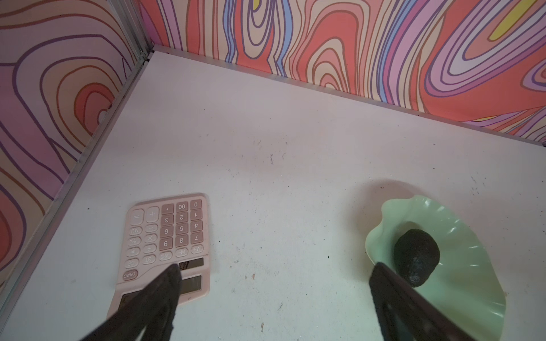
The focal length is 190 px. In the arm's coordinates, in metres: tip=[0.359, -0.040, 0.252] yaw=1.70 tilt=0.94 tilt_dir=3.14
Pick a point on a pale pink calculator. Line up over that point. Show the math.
Pale pink calculator: at (165, 232)
Spot straight below the gripper: (245, 273)
Error right in the image: about -0.124 m
Error up in the image: about 0.052 m
Image right, in the arm's axes = (cos(yaw), sin(yaw)) = (cos(1.70), sin(1.70)) = (-0.129, 0.992)
Image up, in the arm's axes = (-sin(yaw), cos(yaw)) = (-0.992, -0.129)
Move = error right * image right + error up * image up = -0.124 * (-0.129, 0.992) + 0.052 * (-0.992, -0.129) = (-0.036, -0.130) m
Target = tip + move = (0.359, -0.040) + (-0.036, -0.130) = (0.323, -0.170) m
Length of the move = sqrt((-0.036)^2 + (-0.130)^2) = 0.135 m
Lined up to begin with (within 0.02 m)? 0.135 >= 0.02, so no
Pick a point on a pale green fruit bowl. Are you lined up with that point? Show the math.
Pale green fruit bowl: at (461, 288)
Spot straight below the gripper: (245, 273)
Error right in the image: about 0.369 m
Error up in the image: about -0.025 m
Image right, in the arm's axes = (cos(yaw), sin(yaw)) = (cos(1.70), sin(1.70)) = (-0.129, 0.992)
Image up, in the arm's axes = (-sin(yaw), cos(yaw)) = (-0.992, -0.129)
Move = error right * image right + error up * image up = 0.369 * (-0.129, 0.992) + (-0.025) * (-0.992, -0.129) = (-0.023, 0.369) m
Target = tip + move = (0.359, -0.040) + (-0.023, 0.369) = (0.336, 0.329) m
Length of the move = sqrt((-0.023)^2 + 0.369^2) = 0.370 m
Lined up (within 0.02 m)? 0.370 >= 0.02, so no
